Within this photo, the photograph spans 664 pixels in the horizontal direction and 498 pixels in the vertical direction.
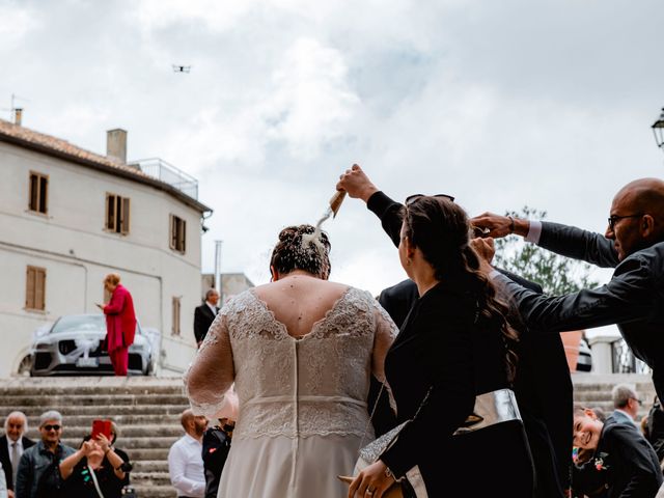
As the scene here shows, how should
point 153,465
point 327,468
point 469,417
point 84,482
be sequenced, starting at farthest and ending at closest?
point 153,465 → point 84,482 → point 327,468 → point 469,417

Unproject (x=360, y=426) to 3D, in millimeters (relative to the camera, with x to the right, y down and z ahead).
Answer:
(110, 685, 4168)

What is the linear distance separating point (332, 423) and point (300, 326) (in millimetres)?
395

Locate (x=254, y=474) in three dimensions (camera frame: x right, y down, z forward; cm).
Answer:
(-30, 86, 415)

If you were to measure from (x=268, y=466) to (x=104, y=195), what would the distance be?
3863cm

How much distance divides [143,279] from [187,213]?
4402 mm

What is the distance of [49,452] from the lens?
9820 millimetres

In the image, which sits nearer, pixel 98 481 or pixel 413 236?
pixel 413 236

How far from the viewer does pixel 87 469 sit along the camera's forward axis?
9.49m

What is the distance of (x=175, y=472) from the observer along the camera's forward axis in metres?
9.99

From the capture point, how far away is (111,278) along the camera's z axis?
1767 centimetres

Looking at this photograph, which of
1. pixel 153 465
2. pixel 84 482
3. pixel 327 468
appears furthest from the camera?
pixel 153 465

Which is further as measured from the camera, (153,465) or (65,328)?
(65,328)

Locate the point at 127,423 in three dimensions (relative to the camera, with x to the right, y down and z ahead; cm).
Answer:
(-302, 258, 1598)

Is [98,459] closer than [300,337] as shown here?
No

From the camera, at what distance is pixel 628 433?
6160mm

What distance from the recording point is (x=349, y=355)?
4180 millimetres

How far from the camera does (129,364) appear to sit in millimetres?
21047

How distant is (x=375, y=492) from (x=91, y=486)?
6.64m

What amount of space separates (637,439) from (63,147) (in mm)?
37623

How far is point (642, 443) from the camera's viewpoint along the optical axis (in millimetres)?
6098

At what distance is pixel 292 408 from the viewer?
4.14 metres

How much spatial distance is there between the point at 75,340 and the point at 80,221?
2027cm
